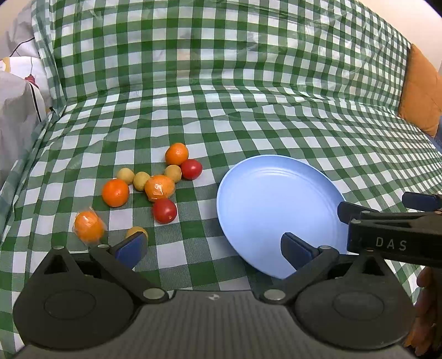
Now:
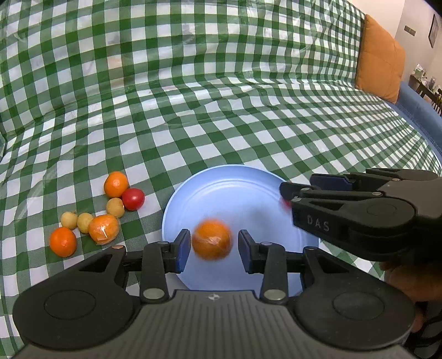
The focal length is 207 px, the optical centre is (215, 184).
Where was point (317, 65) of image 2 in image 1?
[364, 88]
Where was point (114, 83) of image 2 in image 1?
[180, 74]
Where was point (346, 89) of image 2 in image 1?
[389, 115]
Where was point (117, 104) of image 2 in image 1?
[182, 92]
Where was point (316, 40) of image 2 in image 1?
[365, 64]
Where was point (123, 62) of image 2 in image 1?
[191, 56]
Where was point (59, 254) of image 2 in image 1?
[109, 203]
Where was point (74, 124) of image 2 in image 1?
[138, 102]
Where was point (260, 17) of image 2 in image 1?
[316, 35]
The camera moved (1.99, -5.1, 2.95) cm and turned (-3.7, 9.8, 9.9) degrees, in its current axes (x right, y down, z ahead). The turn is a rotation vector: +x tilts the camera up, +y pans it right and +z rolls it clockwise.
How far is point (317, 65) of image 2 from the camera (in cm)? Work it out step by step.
Same point in image 1: (364, 88)
Lens distortion: too large to triangulate
Depth ≈ 61.3 cm
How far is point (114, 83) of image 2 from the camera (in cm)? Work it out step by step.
Same point in image 1: (180, 74)
Lens distortion: too large to triangulate
Depth ≈ 40.0 cm
